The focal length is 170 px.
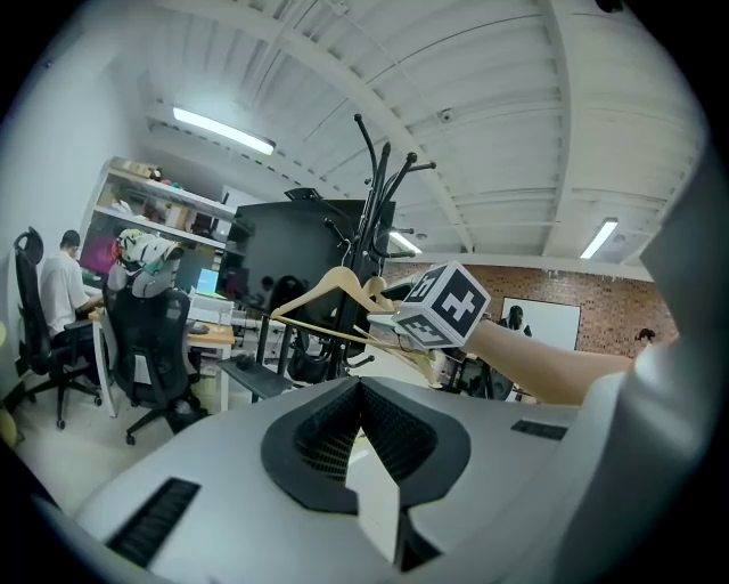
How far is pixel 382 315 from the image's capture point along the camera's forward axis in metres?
0.29

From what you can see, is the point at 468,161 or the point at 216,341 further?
the point at 468,161

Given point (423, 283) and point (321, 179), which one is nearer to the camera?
point (423, 283)

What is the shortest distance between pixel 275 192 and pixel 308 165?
2.346ft

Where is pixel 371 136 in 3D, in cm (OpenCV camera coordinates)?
(13.2, -163.4, 152.1)

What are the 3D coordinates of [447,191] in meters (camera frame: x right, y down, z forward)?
(1.213, -1.327, 2.066)

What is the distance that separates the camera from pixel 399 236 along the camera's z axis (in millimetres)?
3103

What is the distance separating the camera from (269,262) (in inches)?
35.65

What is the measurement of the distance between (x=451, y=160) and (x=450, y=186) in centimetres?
47.9

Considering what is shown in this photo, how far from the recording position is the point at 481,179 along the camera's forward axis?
65.68 inches

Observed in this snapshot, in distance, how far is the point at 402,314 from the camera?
0.615 ft

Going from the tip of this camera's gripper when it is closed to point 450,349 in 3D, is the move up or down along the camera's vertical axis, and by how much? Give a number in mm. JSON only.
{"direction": "down", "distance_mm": 43}

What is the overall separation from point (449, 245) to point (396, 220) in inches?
62.69

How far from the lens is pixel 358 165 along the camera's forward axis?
2.06 m

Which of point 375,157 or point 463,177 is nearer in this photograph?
point 375,157

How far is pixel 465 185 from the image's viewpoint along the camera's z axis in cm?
187.3

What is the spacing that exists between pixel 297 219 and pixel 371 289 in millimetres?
711

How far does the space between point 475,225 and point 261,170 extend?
366.7 centimetres

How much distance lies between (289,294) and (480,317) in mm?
826

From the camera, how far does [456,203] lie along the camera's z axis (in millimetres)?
2305

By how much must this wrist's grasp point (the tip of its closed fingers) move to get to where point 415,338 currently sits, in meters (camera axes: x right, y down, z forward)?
(0.062, 0.012, 0.097)

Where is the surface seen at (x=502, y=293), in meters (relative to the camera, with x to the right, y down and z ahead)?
(2.866, 0.147, 2.869)

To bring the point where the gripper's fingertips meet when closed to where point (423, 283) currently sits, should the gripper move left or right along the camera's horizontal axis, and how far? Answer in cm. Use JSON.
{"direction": "right", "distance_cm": 6.6}

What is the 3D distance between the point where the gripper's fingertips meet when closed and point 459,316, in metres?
0.11

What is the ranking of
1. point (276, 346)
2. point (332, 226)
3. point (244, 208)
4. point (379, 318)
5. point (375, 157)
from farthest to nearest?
point (276, 346) > point (244, 208) > point (375, 157) > point (332, 226) > point (379, 318)

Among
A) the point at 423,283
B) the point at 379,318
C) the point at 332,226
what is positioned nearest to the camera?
the point at 423,283

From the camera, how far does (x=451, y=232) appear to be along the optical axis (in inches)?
127.63
